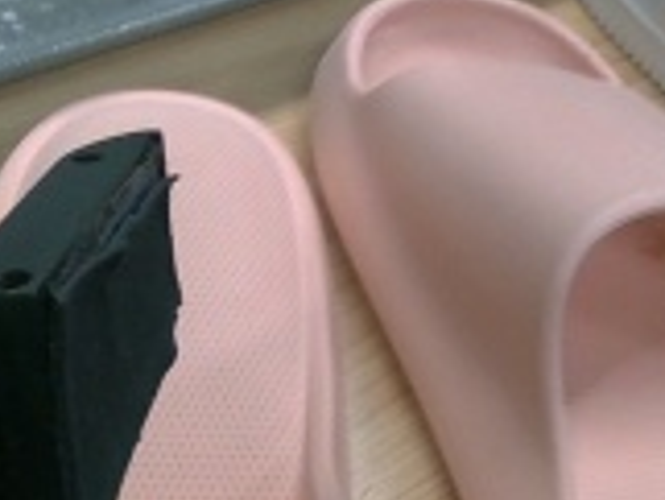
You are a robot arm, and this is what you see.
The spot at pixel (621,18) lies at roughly 12.8 inches from the camera.
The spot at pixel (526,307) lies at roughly 7.3 inches from the camera.
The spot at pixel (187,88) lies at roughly 11.1 inches from the camera.
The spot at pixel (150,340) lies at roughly 4.0 inches from the camera.
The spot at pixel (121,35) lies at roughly 11.1 inches from the camera.
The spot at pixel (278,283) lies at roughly 8.9 inches from the camera.
